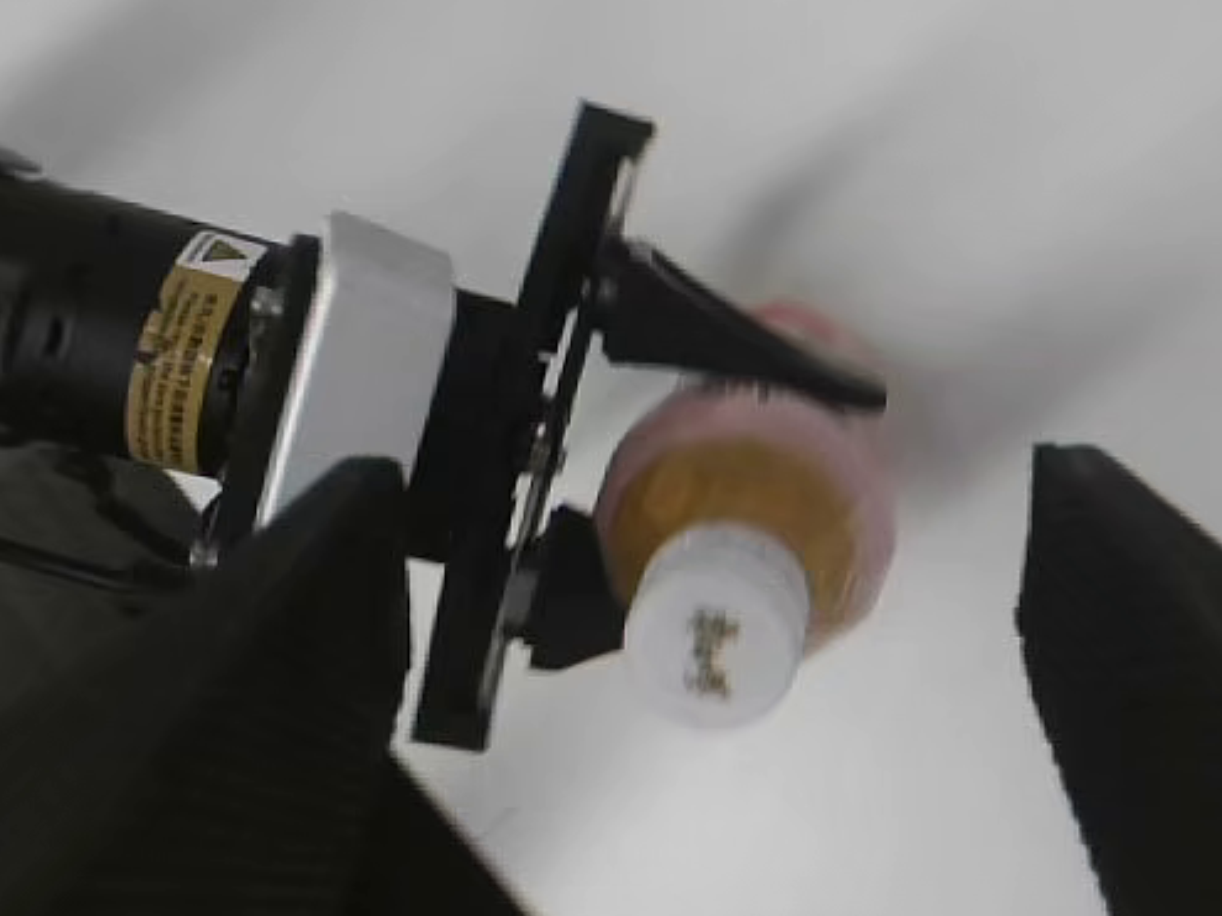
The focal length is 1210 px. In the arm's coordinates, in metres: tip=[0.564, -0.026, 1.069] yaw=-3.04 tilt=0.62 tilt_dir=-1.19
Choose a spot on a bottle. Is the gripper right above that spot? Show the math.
Bottle: pixel (764, 482)
Going straight down, the gripper lands at: (836, 517)
Offset right in the image ≈ -0.015 m
Offset up in the image ≈ 0.008 m
Image right, in the arm's axes = (cos(yaw), sin(yaw)) = (cos(-3.04), sin(-3.04)) = (-0.995, -0.101)
Image up, in the arm's axes = (-sin(yaw), cos(yaw)) = (0.101, -0.995)
Move = offset right × image right + offset up × image up = -0.015 × (-0.995, -0.101) + 0.008 × (0.101, -0.995) = (0.016, -0.006) m
New position = tip + move = (0.564, -0.026) + (0.016, -0.006) = (0.580, -0.032) m
Length of the move = √(0.016² + (-0.006)²) = 0.017 m
Lined up (within 0.02 m)? 0.017 < 0.02, so yes
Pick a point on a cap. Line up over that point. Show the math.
Cap: pixel (717, 628)
Going straight down, the gripper lands at: (836, 517)
Offset right in the image ≈ -0.018 m
Offset up in the image ≈ -0.018 m
Image right, in the arm's axes = (cos(yaw), sin(yaw)) = (cos(-3.04), sin(-3.04)) = (-0.995, -0.101)
Image up, in the arm's axes = (-sin(yaw), cos(yaw)) = (0.101, -0.995)
Move = offset right × image right + offset up × image up = -0.018 × (-0.995, -0.101) + (-0.018) × (0.101, -0.995) = (0.016, 0.020) m
New position = tip + move = (0.564, -0.026) + (0.016, 0.020) = (0.580, -0.006) m
Length of the move = √(0.016² + 0.020²) = 0.026 m
Lined up before the move (within 0.02 m)? 0.026 ≥ 0.02, so no
